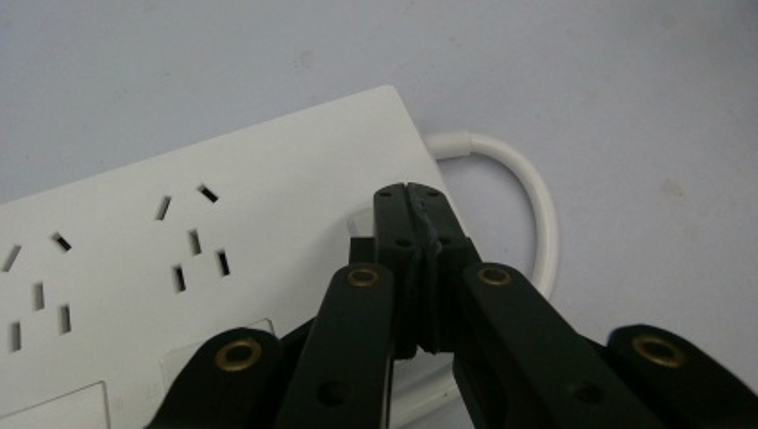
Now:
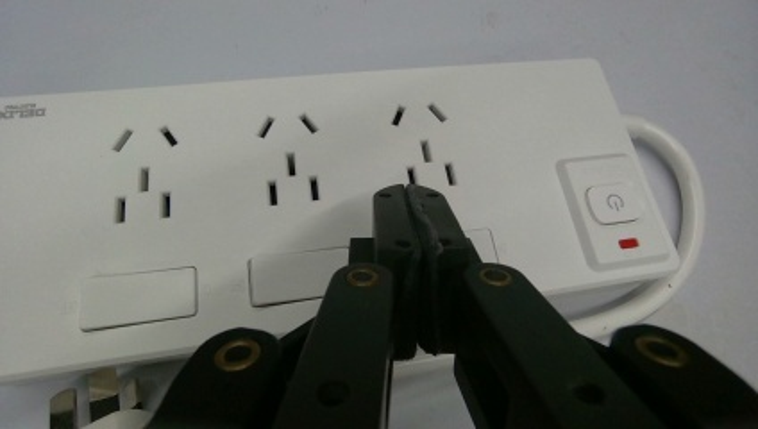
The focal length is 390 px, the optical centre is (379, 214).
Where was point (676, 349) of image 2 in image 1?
on the gripper
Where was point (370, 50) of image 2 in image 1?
[177, 125]
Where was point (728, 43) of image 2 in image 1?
[567, 23]
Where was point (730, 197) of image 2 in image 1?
[590, 192]
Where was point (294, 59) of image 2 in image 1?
[94, 155]
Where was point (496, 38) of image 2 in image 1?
[312, 78]
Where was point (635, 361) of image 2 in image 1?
on the gripper
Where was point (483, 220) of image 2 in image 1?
[266, 305]
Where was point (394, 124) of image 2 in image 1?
[165, 214]
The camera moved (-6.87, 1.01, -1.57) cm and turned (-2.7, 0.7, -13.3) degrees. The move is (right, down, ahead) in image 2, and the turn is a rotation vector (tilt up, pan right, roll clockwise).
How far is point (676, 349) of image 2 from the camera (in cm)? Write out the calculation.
In image 1: it moves with the camera, so can't triangulate
Estimated depth ≈ 5.9 cm
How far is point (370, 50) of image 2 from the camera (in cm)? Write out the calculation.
In image 1: (177, 125)
Lens distortion: small
With the camera's turn undone = (177, 125) rotated by (2.7, -0.7, 13.3) degrees = (197, 59)
Parallax in x = 197 - 370 = -173 px
Pixels from centre = 197 - 379 = -182 px
Depth = (focal length · move right - pixels from centre · move ahead) / parallax = (390 · (-6.87) - (-182) · (-1.57)) / (-173) = (-2679.3 - 285.74) / (-173) = -2965.04 / (-173) = 17.1 cm
